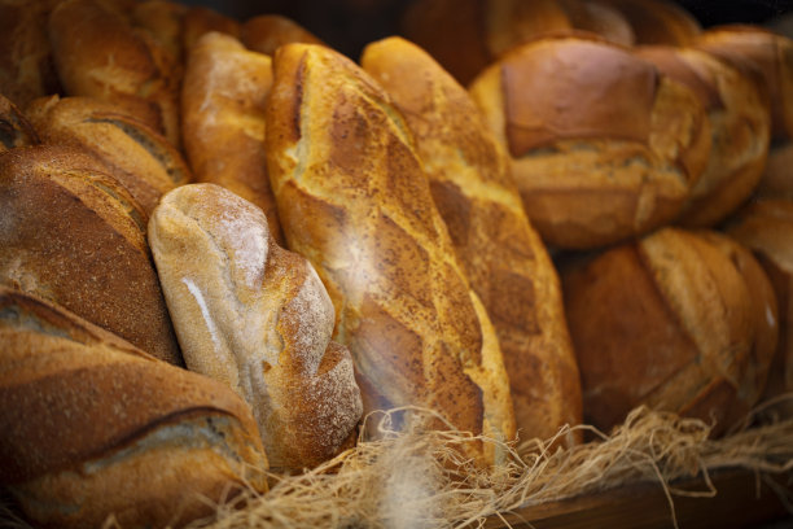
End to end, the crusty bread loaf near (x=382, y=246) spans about 13.0 in.
